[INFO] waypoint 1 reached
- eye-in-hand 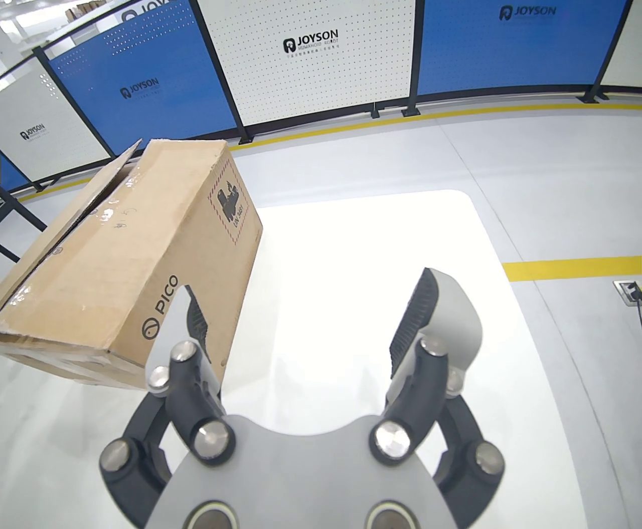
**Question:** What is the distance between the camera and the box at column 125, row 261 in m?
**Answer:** approximately 0.21 meters

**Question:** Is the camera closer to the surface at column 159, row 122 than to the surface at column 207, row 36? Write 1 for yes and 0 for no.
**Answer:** 0

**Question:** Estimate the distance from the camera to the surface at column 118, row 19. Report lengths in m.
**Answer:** approximately 1.59 meters

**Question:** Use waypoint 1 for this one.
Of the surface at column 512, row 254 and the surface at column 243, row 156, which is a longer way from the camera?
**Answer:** the surface at column 243, row 156

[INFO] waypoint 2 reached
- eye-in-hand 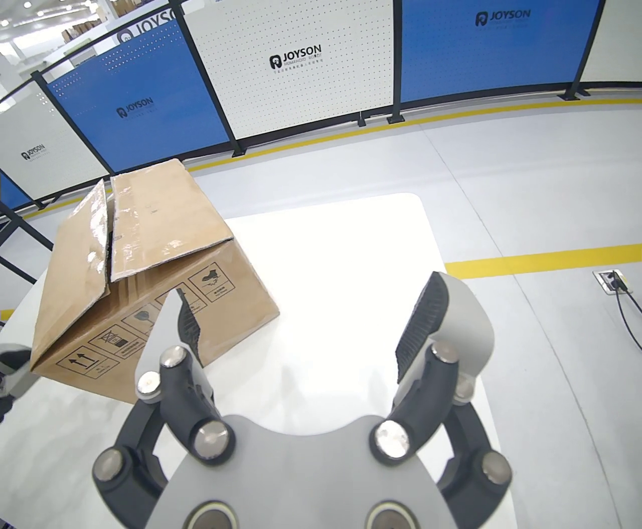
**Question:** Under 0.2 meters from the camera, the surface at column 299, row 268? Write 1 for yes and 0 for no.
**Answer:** 0

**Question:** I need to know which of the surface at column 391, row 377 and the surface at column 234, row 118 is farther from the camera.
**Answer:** the surface at column 234, row 118

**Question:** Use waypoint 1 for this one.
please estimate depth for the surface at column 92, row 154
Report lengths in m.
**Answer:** approximately 2.45 meters

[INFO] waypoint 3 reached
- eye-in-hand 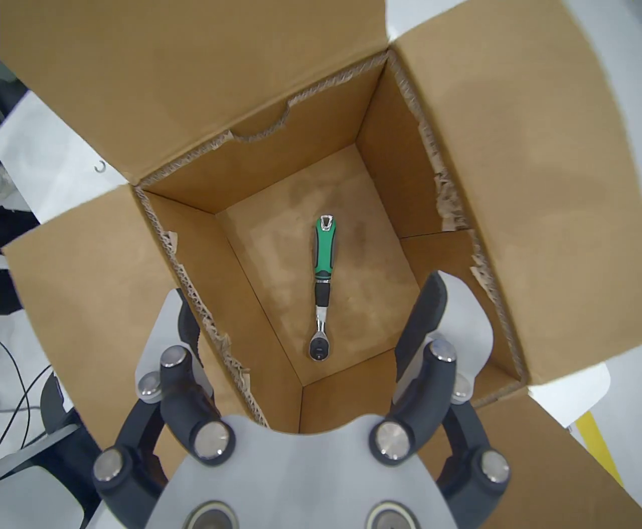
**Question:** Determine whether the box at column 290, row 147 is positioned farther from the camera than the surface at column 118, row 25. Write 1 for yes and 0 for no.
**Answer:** 1

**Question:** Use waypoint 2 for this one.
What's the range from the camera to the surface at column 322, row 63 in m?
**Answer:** approximately 1.89 meters

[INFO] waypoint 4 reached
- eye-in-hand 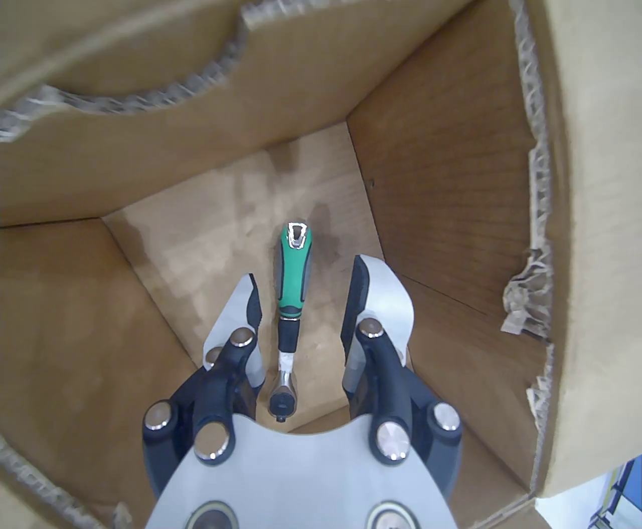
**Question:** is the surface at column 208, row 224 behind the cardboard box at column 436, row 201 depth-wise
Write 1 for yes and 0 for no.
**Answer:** 1

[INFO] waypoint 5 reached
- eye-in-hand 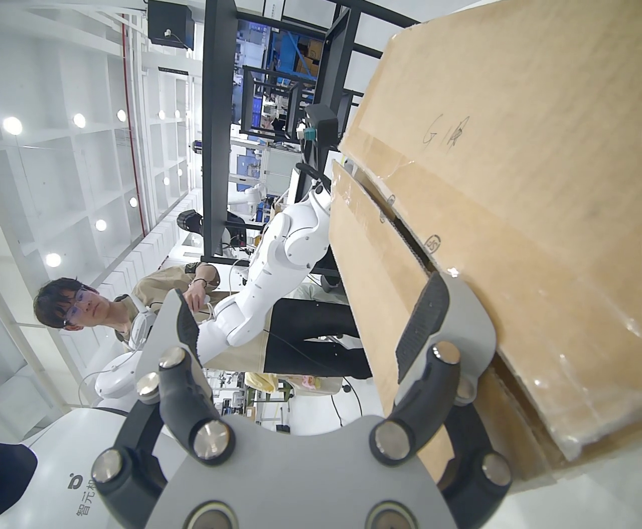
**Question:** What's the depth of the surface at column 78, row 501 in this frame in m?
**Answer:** approximately 0.27 meters

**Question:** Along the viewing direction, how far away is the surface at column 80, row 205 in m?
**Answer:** approximately 3.65 meters

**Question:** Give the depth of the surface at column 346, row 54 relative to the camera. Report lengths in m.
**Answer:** approximately 0.59 meters

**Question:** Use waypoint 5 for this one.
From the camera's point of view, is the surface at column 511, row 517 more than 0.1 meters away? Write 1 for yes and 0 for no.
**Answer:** 1

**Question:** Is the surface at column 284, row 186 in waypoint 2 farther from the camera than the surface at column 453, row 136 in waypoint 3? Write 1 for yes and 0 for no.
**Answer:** 1

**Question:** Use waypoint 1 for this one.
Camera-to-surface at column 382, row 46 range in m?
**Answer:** approximately 1.76 meters

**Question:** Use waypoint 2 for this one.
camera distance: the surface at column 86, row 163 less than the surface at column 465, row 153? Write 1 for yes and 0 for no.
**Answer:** 0

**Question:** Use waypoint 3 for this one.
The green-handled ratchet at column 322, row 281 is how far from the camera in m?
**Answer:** approximately 0.33 meters

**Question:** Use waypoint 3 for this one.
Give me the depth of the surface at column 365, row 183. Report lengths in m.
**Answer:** approximately 0.34 meters

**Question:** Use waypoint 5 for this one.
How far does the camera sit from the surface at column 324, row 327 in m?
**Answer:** approximately 0.97 meters

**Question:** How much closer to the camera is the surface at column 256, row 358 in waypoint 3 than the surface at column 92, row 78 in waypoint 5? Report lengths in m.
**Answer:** 3.12 meters

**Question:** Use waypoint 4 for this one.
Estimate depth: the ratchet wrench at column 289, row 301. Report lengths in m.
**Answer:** approximately 0.22 meters

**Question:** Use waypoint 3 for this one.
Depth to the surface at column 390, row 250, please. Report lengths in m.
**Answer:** approximately 0.35 meters

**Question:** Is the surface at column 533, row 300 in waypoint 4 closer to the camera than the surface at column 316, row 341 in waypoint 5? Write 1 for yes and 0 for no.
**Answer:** 1

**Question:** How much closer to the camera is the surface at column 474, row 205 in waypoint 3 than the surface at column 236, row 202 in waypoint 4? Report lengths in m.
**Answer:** 0.04 meters

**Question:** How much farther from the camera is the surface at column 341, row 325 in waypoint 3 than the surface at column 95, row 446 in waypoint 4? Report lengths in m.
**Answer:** 0.25 meters

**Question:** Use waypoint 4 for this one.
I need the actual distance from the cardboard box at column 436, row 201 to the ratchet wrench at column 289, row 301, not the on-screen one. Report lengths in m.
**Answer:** approximately 0.14 meters

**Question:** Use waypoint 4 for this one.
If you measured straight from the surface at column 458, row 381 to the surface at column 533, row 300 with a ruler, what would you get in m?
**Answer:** approximately 0.13 meters

